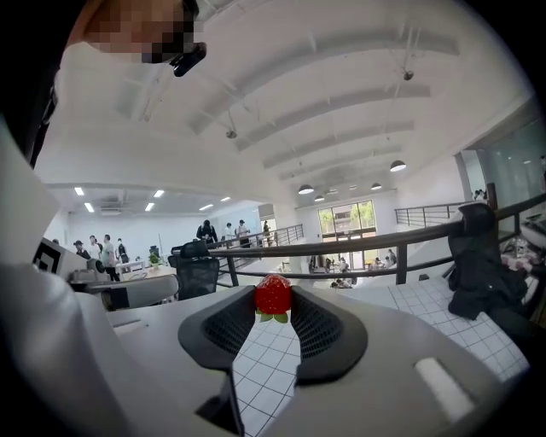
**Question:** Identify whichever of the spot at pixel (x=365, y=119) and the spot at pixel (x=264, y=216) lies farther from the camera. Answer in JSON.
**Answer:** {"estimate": "spot at pixel (x=264, y=216)"}

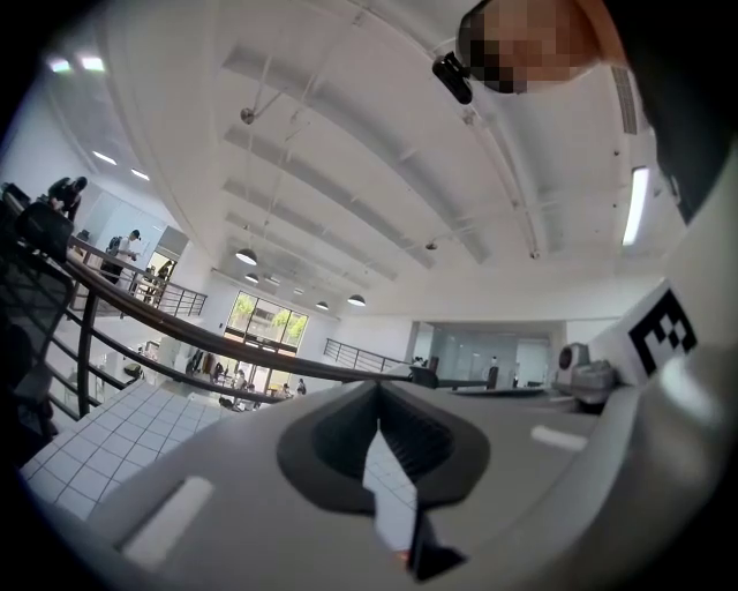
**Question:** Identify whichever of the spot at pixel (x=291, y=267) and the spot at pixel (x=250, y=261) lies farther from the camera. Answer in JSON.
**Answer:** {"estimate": "spot at pixel (x=291, y=267)"}

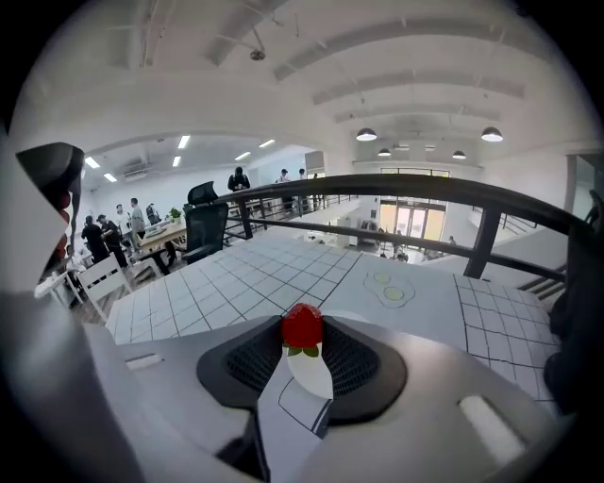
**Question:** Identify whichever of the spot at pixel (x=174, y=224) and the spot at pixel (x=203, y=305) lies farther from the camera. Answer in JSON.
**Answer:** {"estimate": "spot at pixel (x=174, y=224)"}

